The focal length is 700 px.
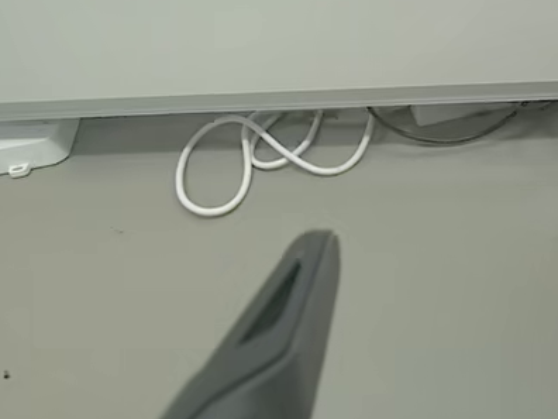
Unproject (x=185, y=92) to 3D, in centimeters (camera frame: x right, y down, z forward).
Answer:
(-8.6, -11.3, 72.0)

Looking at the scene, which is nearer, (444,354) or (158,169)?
(444,354)

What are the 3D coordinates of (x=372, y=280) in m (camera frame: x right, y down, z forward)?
(0.077, 0.060, 0.590)

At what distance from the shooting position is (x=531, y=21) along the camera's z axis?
575 mm

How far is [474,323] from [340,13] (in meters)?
0.296

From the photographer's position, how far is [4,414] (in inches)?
22.82

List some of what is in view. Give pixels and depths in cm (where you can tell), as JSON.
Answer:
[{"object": "white box", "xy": [20, 144], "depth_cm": 81.8}, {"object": "coiled white cable", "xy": [261, 153]}]

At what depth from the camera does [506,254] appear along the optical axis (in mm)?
570

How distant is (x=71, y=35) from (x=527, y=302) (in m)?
0.480

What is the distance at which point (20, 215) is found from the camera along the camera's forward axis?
2.531ft

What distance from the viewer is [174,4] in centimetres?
65.8

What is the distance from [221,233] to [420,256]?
7.52 inches

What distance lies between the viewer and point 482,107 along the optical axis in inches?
27.39

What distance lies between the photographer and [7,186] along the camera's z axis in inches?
32.16

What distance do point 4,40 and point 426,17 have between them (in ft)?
1.290

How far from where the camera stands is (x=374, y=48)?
636mm

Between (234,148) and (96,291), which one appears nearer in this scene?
(96,291)
